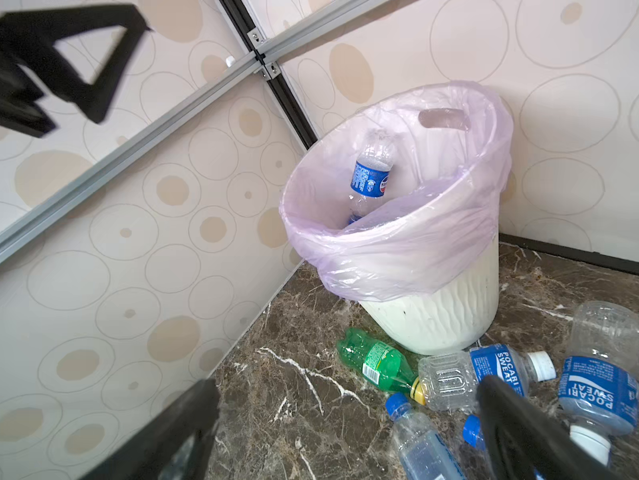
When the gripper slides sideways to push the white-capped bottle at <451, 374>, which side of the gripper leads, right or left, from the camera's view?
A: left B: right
B
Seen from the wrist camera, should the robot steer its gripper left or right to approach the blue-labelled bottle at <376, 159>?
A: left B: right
B
